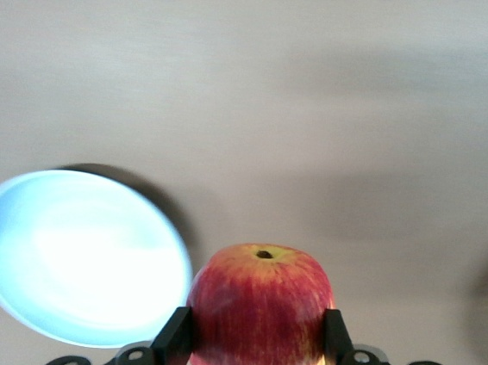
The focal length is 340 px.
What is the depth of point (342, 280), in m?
0.357
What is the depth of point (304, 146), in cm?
30.1
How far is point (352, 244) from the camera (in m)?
0.340
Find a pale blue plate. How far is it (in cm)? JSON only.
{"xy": [87, 258], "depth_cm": 33.5}
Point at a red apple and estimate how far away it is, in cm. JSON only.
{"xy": [259, 318], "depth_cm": 12.8}
